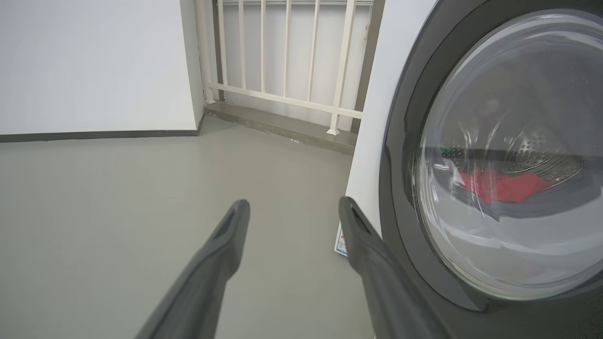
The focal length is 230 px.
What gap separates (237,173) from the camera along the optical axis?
102.0 centimetres

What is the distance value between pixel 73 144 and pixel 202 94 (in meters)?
0.73

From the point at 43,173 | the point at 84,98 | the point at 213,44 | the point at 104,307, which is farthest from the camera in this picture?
the point at 213,44

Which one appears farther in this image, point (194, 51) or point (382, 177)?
point (194, 51)

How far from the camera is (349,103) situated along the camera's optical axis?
46.21 inches

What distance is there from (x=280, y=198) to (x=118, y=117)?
3.362 ft

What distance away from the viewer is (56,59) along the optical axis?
1003 millimetres

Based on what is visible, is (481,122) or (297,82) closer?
(481,122)

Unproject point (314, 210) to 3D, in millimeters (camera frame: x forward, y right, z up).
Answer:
(846, 48, -168)

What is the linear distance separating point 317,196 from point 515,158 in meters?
0.62

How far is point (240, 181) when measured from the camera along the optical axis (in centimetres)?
96.2

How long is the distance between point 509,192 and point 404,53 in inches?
13.06

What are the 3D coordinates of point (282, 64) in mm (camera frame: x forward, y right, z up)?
(1237, -102, 534)

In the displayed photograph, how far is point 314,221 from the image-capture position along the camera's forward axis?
31.19 inches

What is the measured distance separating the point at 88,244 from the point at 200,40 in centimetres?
123.5

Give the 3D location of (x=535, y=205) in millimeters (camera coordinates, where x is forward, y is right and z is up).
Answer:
(411, 432, -76)

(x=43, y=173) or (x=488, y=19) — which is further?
(x=43, y=173)

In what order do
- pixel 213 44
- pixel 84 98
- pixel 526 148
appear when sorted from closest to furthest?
pixel 526 148
pixel 84 98
pixel 213 44

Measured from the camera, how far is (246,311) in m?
0.52

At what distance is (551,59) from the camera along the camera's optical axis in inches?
12.80

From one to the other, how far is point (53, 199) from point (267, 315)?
0.87m

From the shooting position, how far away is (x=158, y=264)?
603 mm

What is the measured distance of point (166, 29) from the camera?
1077mm
